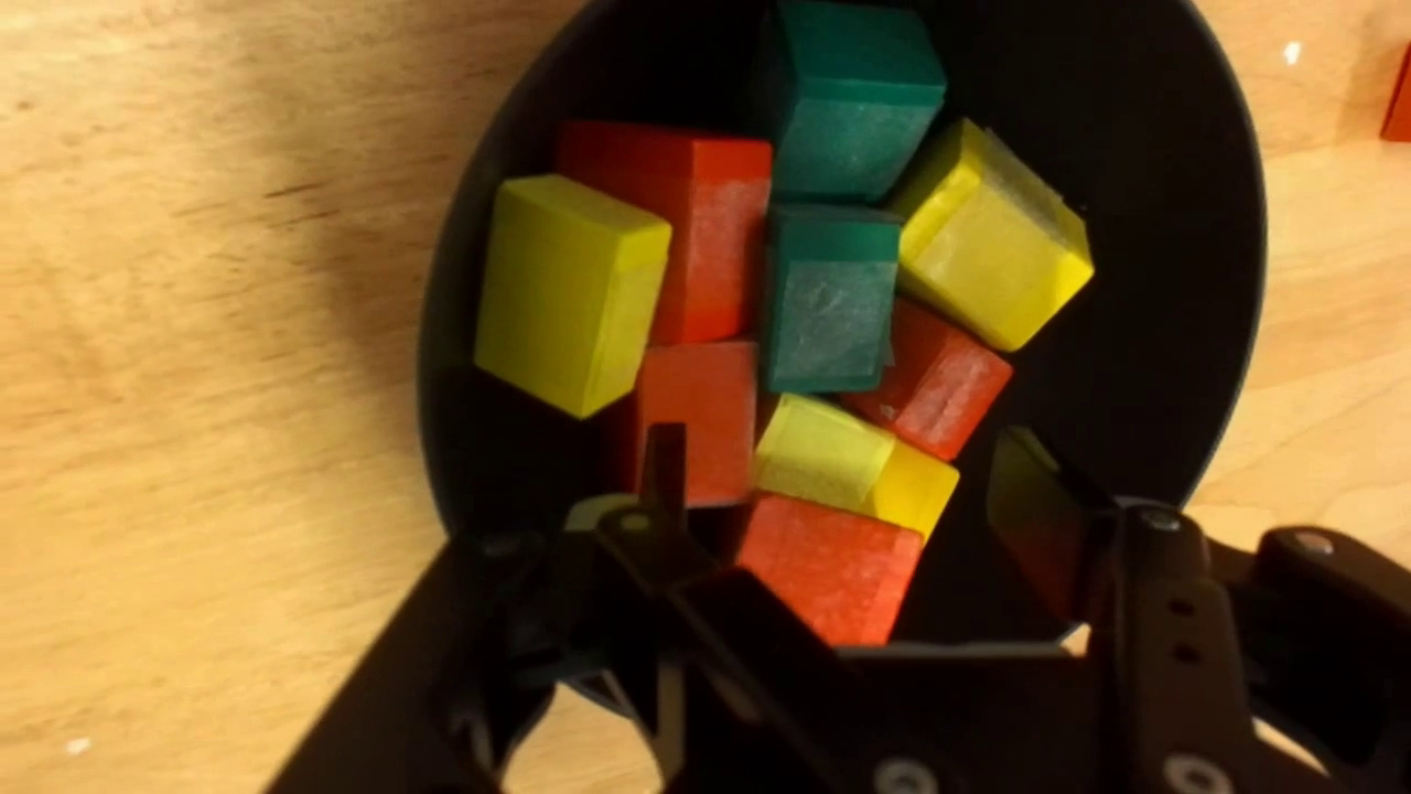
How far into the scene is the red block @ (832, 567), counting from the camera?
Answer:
around 187 mm
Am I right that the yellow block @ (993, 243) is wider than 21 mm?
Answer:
yes
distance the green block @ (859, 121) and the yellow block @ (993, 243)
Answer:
around 40 mm
